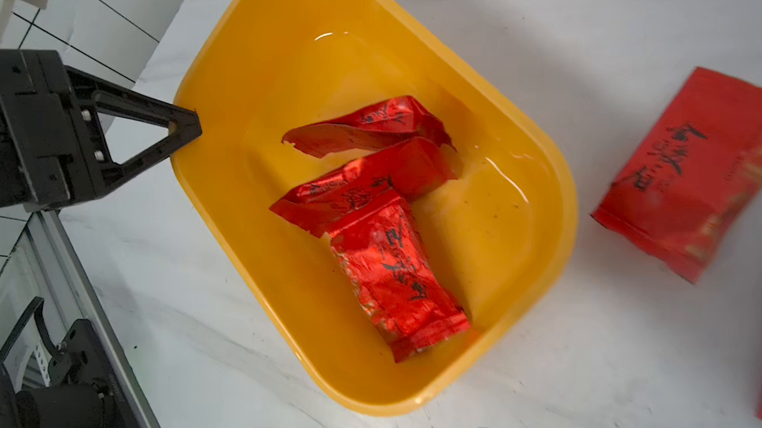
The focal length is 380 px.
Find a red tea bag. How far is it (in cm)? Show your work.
Position in the image: (723, 135)
Edge pixels: (642, 249), (757, 86)
Size in the image = √((757 - 642)² + (249 - 86)²) = 199 px
True size ≈ 10.1 cm
Distance = focal length × true size / size in the image = 380 × 10.1 / 199 = 19.3 cm
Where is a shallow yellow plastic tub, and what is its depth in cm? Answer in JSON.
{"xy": [312, 49], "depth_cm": 29.9}
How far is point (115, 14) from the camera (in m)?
0.459
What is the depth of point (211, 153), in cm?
28.9
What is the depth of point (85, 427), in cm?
33.9
